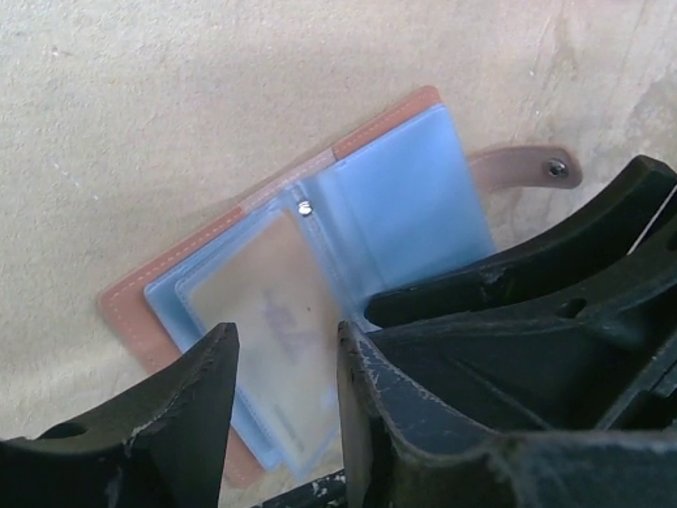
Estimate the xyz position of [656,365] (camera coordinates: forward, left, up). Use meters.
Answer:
(0.141, -0.086, -0.030)

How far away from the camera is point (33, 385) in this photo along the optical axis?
0.160 meters

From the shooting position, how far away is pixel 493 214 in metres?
0.259

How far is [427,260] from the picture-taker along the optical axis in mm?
228

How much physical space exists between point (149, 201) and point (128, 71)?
4.2cm

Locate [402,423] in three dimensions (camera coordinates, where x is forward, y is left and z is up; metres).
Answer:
(0.075, -0.009, -0.025)

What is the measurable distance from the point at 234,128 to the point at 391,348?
0.315 ft

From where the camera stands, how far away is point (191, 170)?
17.3cm

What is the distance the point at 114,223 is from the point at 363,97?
4.22 inches

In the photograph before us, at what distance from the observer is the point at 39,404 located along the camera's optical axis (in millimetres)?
162

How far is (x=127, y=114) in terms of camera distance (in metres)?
0.159

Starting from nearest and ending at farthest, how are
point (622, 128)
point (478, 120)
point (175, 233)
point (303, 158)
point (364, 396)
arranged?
point (364, 396)
point (175, 233)
point (303, 158)
point (478, 120)
point (622, 128)

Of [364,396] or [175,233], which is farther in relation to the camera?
[175,233]

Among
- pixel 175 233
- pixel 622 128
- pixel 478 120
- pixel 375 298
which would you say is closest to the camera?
pixel 175 233

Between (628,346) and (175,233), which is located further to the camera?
(175,233)

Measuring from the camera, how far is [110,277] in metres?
0.166

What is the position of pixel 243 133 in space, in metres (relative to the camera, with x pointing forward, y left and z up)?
(0.181, 0.034, 0.043)

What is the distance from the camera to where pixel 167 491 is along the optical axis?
0.235 ft

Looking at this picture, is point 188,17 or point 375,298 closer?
point 188,17

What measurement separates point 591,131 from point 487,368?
7.11 inches

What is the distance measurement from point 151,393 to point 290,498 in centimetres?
16.4

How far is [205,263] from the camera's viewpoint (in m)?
0.182

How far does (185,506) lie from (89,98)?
12.5cm
